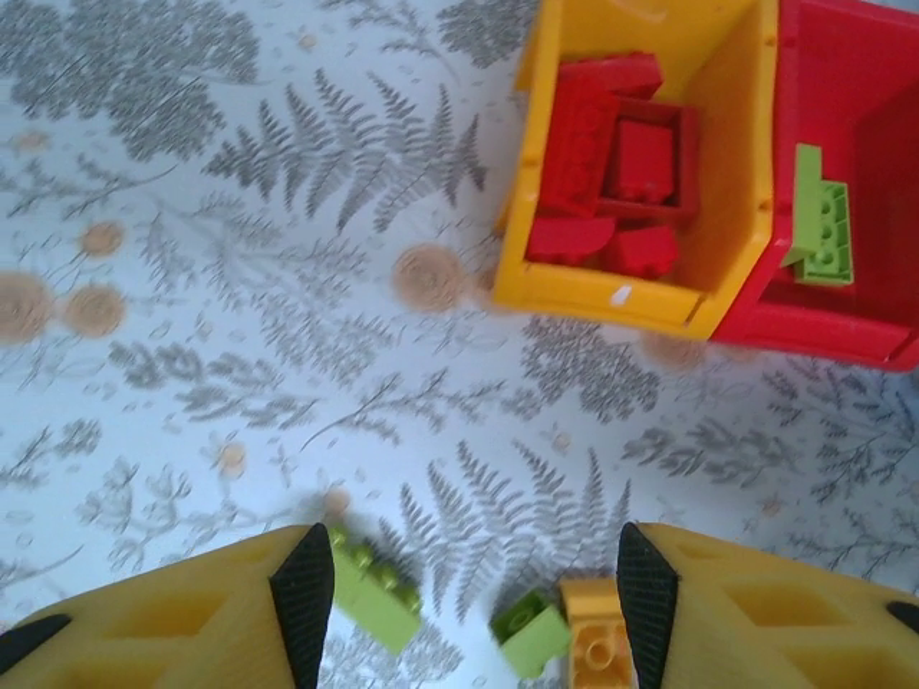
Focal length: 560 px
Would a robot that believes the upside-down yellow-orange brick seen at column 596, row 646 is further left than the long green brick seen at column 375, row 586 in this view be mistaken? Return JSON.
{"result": "yes"}

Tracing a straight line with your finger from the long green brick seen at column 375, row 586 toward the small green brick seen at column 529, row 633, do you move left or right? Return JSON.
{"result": "right"}

